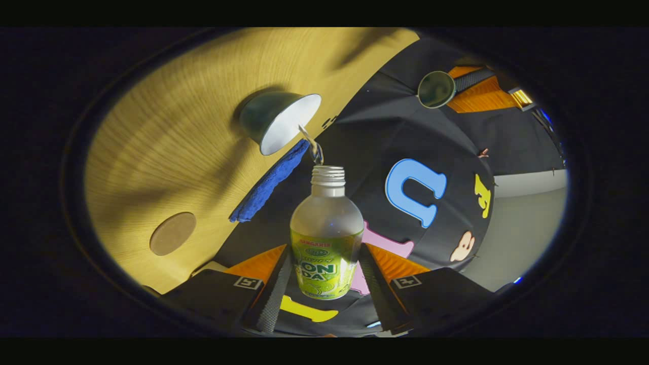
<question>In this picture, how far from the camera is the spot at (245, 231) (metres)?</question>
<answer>About 0.482 metres.</answer>
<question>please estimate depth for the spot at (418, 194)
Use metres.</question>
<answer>About 0.629 metres.</answer>
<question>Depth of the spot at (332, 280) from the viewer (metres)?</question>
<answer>About 0.118 metres.</answer>
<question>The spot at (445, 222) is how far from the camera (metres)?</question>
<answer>About 0.594 metres.</answer>
